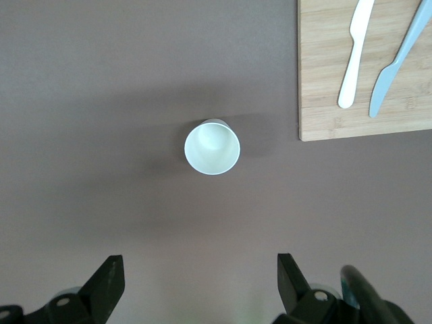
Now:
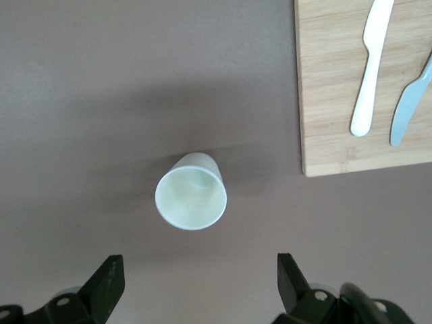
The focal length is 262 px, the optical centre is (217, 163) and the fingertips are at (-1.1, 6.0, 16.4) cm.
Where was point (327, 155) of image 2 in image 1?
[318, 123]
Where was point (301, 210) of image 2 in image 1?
[296, 170]
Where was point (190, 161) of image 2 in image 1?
[211, 121]
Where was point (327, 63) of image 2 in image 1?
[321, 48]
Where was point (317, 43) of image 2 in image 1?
[314, 32]
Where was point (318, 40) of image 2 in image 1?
[315, 30]
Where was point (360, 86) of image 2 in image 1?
[346, 68]
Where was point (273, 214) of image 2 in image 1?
[274, 174]
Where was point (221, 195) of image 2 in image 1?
[235, 149]
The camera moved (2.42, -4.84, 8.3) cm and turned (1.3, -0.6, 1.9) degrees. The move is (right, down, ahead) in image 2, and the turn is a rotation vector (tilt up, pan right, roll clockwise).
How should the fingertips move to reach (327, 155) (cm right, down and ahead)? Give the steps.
In image 1: (318, 123)
Lens distortion: small
Corrected for the turn = (318, 123) rotated by (-1.3, 0.6, -1.9) degrees = (320, 126)
Parallax in y = 126 − 155 = -29 px
Pixels from centre = 126 − 163 = -37 px
Depth = (focal length × move down − pixels from centre × move ahead) / parallax = (262 × (-4.84) − (-37) × 8.3) / (-29) = (-1268.08 − (-307.1)) / (-29) = -960.98 / (-29) = 33.1 cm
Right of the camera = (x − centre x) × depth / focal length = (327 − 217) × 33.1 / 262 = 13.9 cm
Down from the camera = (y − centre y) × depth / focal length = (155 − 163) × 33.1 / 262 = -1.0 cm
Offset = (right, down, depth) − fingertips = (13.9, -1.0, 33.1) − (-1.1, 6.0, 16.4) = (15.0, -7.0, 16.7) cm
Is that point where the fingertips would close? no
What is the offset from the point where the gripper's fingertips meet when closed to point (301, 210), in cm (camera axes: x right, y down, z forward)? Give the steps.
In image 1: (296, 170)
Lens distortion: small
Corrected for the turn = (296, 170) rotated by (-1.3, 0.6, -1.9) degrees = (299, 173)
Parallax in y = 173 − 210 = -37 px
Pixels from centre = 173 − 163 = 10 px
Depth = (focal length × move down − pixels from centre × move ahead) / parallax = (262 × (-4.84) − 10 × 8.3) / (-37) = (-1268.08 − 83) / (-37) = -1351.08 / (-37) = 36.5 cm
Right of the camera = (x − centre x) × depth / focal length = (301 − 217) × 36.5 / 262 = 11.7 cm
Down from the camera = (y − centre y) × depth / focal length = (210 − 163) × 36.5 / 262 = 6.5 cm
Offset = (right, down, depth) − fingertips = (11.7, 6.5, 36.5) − (-1.1, 6.0, 16.4) = (12.8, 0.5, 20.1) cm
Is that point where the fingertips would close? no
